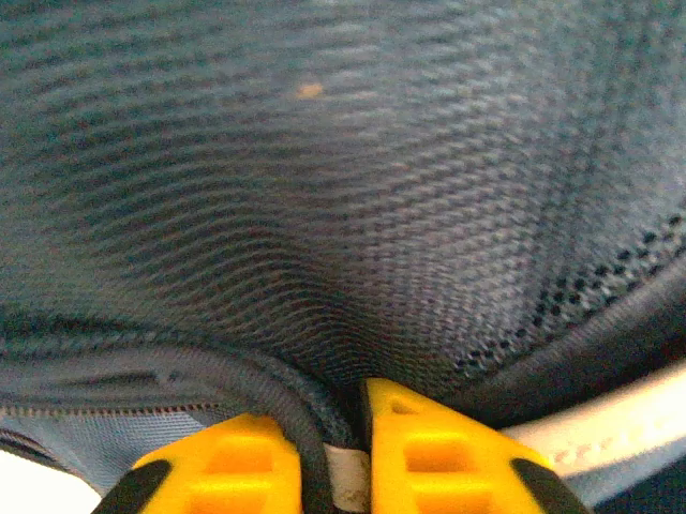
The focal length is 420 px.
**Quick sanity check: pixel x=435, y=352 more than 6 inches out from the camera?
(A) Yes
(B) No**
(B) No

**Guess how far pixel x=60, y=301 is from the lens.
(A) 5 inches
(B) 3 inches**
(B) 3 inches

**If I'm looking through this camera, how far away is pixel x=548, y=87?
(A) 4 inches
(B) 9 inches
(C) 18 inches
(D) 2 inches**
(D) 2 inches

**what depth is pixel x=345, y=469 at
(A) 3 inches
(B) 1 inch**
(A) 3 inches

**Camera-to-pixel x=227, y=287 range?
(A) 3 inches
(B) 4 inches**
(A) 3 inches

